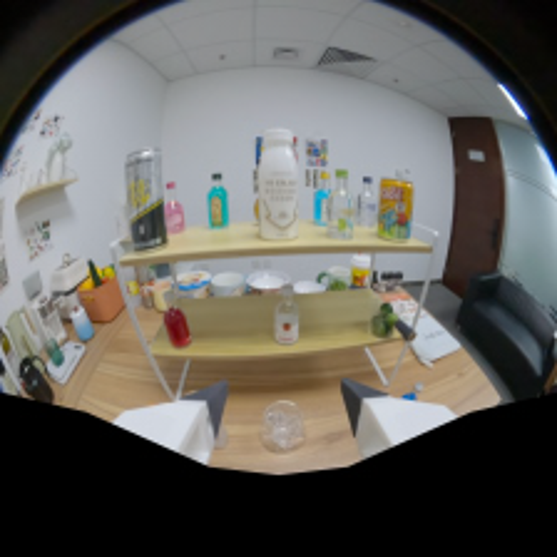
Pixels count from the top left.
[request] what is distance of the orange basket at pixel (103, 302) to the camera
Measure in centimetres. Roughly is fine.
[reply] 59 cm.
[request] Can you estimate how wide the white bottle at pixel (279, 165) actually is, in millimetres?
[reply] 46 mm.
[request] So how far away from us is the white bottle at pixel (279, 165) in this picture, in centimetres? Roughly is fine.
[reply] 24 cm.
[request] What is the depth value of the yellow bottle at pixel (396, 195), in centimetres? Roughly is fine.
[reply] 26 cm.
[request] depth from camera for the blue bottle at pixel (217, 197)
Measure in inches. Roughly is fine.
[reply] 14 in.
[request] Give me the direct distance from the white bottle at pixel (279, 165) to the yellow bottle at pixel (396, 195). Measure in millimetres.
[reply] 167 mm.
